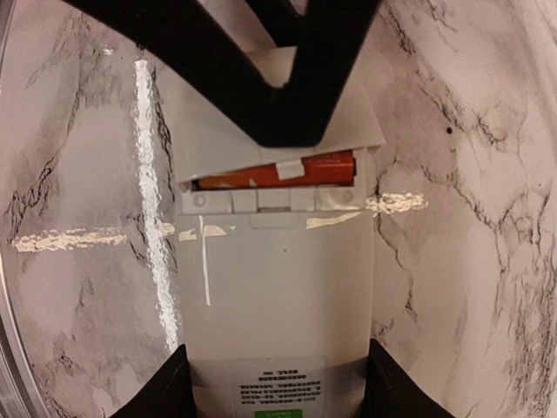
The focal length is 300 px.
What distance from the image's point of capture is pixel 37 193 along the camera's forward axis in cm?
9.1

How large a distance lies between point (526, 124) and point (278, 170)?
0.123 meters

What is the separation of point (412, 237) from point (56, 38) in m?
0.164

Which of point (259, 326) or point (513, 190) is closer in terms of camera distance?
point (259, 326)

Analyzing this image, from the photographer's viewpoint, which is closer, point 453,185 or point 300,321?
point 300,321

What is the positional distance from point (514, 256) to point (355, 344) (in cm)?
8.8

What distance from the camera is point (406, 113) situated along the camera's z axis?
0.321 ft

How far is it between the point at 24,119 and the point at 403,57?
153 millimetres

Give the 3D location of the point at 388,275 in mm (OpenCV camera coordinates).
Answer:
(41, 24, 98)

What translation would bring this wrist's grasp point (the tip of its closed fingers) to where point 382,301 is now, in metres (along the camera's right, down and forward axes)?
(0.037, -0.018, 0.004)

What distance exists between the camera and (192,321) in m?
0.078

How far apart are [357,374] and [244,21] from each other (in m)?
0.123

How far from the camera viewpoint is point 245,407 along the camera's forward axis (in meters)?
0.077

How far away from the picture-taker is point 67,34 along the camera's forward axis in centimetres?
9.0

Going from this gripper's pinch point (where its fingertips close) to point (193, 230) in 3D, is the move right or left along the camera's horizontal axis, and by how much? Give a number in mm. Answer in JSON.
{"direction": "left", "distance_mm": 23}

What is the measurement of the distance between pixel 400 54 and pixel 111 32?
11.2cm

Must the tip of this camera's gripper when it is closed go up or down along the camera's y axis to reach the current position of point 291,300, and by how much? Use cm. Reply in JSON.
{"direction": "up", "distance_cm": 2.6}

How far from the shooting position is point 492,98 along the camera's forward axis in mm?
100

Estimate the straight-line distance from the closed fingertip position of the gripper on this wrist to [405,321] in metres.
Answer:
0.048

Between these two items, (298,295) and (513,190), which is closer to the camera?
(298,295)

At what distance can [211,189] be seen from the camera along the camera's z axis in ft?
0.259

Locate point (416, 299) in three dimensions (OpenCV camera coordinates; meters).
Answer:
(0.053, 0.034, 0.099)

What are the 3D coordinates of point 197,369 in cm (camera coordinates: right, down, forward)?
(-2.2, 4.8, 7.8)

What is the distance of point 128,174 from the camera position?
0.093 m

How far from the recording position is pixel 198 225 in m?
0.078
